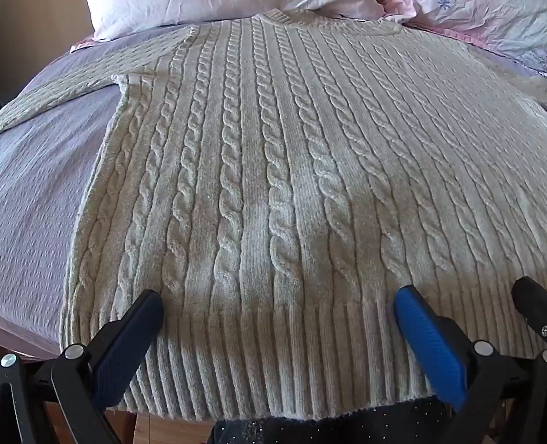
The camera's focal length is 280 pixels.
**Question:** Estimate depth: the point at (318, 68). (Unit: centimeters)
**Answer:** From where the picture was taken, the point at (318, 68) is about 22.2cm away.

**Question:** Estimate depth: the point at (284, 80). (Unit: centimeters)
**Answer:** From where the picture was taken, the point at (284, 80) is about 20.8cm away.

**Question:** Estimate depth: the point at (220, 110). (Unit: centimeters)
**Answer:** From where the picture was taken, the point at (220, 110) is about 18.3cm away.

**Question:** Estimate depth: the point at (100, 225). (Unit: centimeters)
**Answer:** From where the picture was taken, the point at (100, 225) is about 12.7cm away.

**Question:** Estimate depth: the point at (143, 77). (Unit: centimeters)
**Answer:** From where the picture was taken, the point at (143, 77) is about 22.2cm away.

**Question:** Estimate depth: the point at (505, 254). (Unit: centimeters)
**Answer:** From where the picture was taken, the point at (505, 254) is about 10.7cm away.

